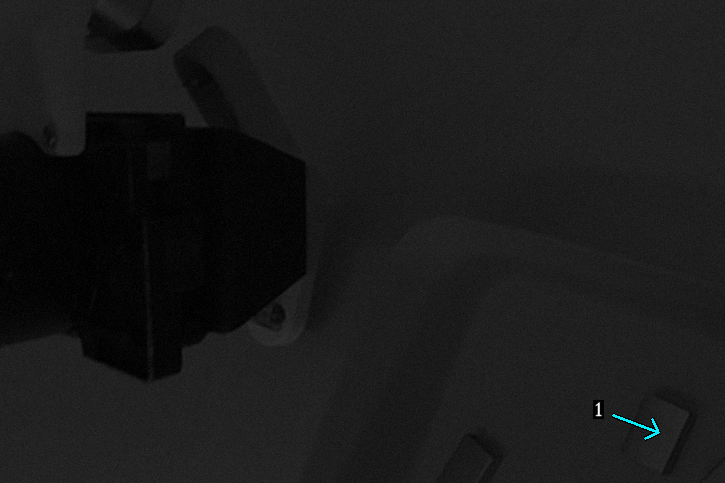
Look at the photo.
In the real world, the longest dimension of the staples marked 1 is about 0.018 metres.
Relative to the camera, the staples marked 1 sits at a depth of 0.204 metres.
